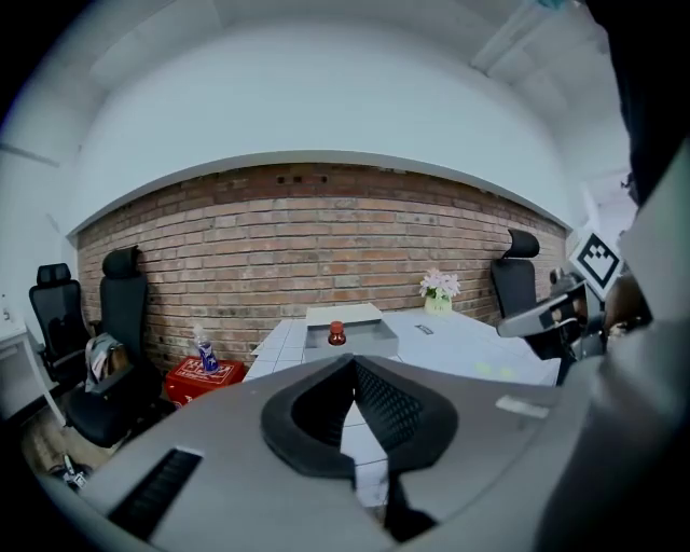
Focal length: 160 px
(1) the depth at pixel (x=415, y=370)?
Solution: Around 8.1 centimeters.
(2) i need the depth for the bottle at (x=335, y=333)
Solution: Around 37.3 centimeters.
(3) Which of these is closer to the viewer: pixel (x=344, y=134) or pixel (x=366, y=204)?
Solution: Pixel (x=344, y=134).
(4) Which sits in front relative to the camera, pixel (x=237, y=375) or pixel (x=337, y=334)?
Solution: Pixel (x=337, y=334).
(5) i need the depth for pixel (x=453, y=353)
Solution: Around 38.0 centimeters.
(6) Work out how far pixel (x=243, y=164) is from the camera's viewpoint.
Solution: Around 54.2 centimeters.
